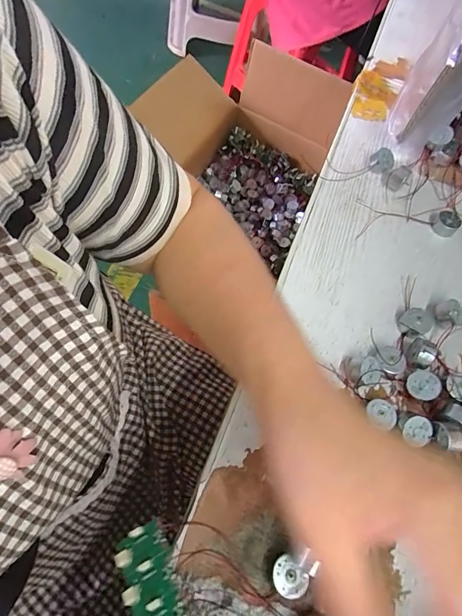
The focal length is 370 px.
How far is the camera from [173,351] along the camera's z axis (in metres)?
0.450

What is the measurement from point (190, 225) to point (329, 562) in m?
0.229

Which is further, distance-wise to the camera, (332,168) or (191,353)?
(191,353)

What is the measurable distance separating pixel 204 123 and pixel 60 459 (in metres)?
0.786

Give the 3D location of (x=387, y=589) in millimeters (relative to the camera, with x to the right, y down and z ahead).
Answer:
(60, 108, 142)

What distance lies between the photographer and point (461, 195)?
402 mm

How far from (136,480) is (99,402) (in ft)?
0.762

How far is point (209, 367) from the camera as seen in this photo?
1.478ft

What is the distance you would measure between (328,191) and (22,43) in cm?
30.0

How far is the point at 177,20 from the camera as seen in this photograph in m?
1.528

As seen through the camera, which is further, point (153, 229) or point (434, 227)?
point (434, 227)

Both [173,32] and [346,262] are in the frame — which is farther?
[173,32]

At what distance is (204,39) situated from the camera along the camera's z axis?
1536 mm

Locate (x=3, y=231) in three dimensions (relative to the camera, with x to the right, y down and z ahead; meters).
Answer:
(-0.099, -0.033, 0.161)

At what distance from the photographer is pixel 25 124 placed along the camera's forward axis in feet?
0.542

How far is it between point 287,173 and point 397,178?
1.515ft

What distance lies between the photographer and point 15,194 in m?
0.170

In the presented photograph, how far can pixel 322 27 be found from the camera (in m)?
1.069

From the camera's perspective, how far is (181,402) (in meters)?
0.416

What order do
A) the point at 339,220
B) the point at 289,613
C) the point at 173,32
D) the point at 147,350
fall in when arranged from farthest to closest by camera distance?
the point at 173,32, the point at 147,350, the point at 339,220, the point at 289,613

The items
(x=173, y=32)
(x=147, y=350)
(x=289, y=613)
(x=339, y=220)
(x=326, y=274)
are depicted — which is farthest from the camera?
(x=173, y=32)

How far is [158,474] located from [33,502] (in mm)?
192

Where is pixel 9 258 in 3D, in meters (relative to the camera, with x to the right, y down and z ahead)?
(-0.099, -0.022, 0.166)
